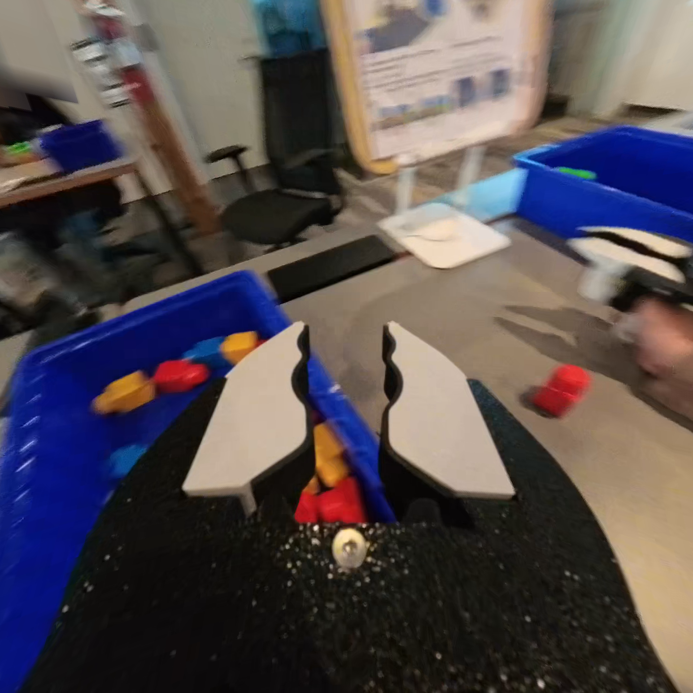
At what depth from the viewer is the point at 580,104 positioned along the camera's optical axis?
127.45 inches

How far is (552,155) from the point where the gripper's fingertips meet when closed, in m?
0.694

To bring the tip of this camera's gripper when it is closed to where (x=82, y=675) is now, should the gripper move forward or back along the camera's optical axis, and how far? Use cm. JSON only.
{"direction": "back", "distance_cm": 10.6}

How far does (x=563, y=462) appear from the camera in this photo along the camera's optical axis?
0.295 m

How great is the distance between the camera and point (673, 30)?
269.5 cm

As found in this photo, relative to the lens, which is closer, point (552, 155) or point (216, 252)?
point (552, 155)

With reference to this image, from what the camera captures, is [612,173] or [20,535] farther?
[612,173]

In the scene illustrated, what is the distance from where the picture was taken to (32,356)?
328mm

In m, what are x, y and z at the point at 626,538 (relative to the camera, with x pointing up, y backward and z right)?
(-0.165, -0.250, 0.240)

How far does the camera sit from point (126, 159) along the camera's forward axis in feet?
4.208

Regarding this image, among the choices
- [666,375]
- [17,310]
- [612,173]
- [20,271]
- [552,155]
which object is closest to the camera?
[666,375]

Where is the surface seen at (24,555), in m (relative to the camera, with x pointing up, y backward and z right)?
(-0.151, -0.209, -0.232)

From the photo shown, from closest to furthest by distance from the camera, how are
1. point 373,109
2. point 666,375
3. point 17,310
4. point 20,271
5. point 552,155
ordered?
1. point 666,375
2. point 373,109
3. point 552,155
4. point 17,310
5. point 20,271

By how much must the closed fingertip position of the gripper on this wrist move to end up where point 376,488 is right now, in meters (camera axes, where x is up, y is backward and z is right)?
(-0.115, -0.074, 0.023)

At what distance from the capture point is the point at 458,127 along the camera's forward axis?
0.459 m

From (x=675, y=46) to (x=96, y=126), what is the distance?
189.45 inches

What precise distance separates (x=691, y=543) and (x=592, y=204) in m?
0.470

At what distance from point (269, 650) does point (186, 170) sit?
2.614 meters

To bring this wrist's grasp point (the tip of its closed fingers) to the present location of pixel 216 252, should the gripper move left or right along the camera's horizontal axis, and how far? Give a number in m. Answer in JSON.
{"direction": "left", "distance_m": 0.990}

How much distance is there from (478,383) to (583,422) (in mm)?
321

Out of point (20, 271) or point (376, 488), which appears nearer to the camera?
point (376, 488)

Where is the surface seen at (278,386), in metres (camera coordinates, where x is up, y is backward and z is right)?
(-0.012, -0.091, -0.021)

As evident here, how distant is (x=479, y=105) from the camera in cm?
45.8

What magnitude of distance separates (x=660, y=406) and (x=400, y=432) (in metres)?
0.414

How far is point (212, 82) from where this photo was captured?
2.782m

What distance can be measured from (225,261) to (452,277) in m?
1.967

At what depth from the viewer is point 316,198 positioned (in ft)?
4.860
